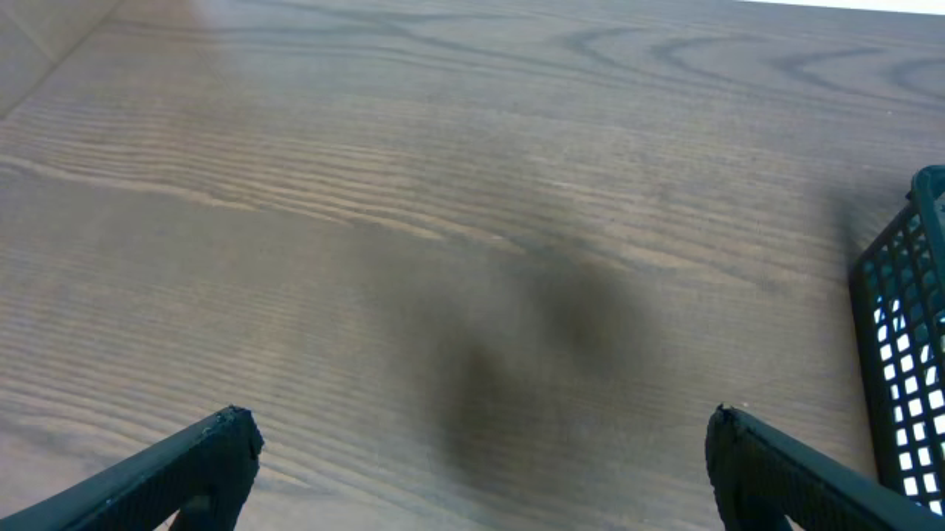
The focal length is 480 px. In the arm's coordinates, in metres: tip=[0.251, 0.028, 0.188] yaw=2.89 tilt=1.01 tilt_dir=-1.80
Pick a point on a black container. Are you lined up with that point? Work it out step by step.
Black container: at (897, 275)
Where the gripper would land if lowered straight down: (485, 514)
Error right in the picture ≈ 0.239 m
Error up in the picture ≈ 0.118 m
Picture right, in the arm's axes = (cos(yaw), sin(yaw)) = (cos(2.89), sin(2.89)) = (-0.969, 0.249)
Picture up, in the arm's axes = (-sin(yaw), cos(yaw)) = (-0.249, -0.969)
Move = error right × picture right + error up × picture up = 0.239 × (-0.969, 0.249) + 0.118 × (-0.249, -0.969) = (-0.261, -0.055) m
New position = tip + move = (0.251, 0.028) + (-0.261, -0.055) = (-0.010, -0.027) m
Distance to move = √((-0.261)² + (-0.055)²) = 0.267 m
Lined up (within 0.02 m)? 0.267 ≥ 0.02, so no
